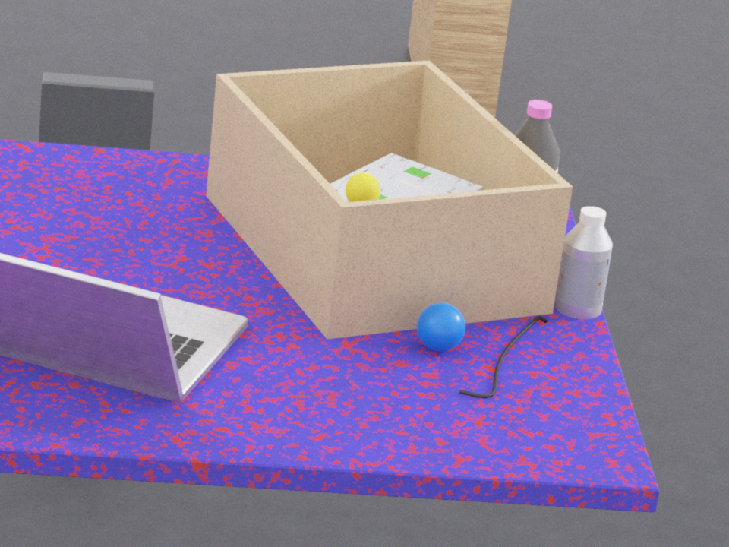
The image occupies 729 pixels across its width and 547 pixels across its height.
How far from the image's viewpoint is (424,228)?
2.86 metres

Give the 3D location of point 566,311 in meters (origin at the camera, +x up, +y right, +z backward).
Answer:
(-0.047, 0.246, -2.991)

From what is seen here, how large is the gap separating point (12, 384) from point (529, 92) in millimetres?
3438

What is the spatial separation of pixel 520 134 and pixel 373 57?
10.006ft

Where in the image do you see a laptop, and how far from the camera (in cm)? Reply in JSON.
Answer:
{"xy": [109, 330], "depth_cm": 262.4}

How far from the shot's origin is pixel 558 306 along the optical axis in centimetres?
300.0

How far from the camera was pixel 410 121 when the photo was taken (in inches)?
128.21

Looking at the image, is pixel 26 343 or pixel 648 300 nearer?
pixel 26 343

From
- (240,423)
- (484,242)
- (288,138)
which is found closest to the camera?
(240,423)

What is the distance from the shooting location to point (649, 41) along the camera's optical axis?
6408 millimetres

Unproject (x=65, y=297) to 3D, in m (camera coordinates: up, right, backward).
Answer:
(-0.025, -0.316, -2.600)

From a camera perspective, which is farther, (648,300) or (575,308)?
(648,300)

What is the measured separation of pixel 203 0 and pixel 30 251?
3.40 meters

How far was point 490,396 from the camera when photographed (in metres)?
2.79

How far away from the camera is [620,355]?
4.80 m

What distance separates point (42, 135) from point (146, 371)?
81.89 inches

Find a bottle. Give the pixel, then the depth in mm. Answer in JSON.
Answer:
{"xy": [584, 267], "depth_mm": 2959}

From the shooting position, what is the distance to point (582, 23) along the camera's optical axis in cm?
647.2

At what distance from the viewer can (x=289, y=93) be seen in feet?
10.37
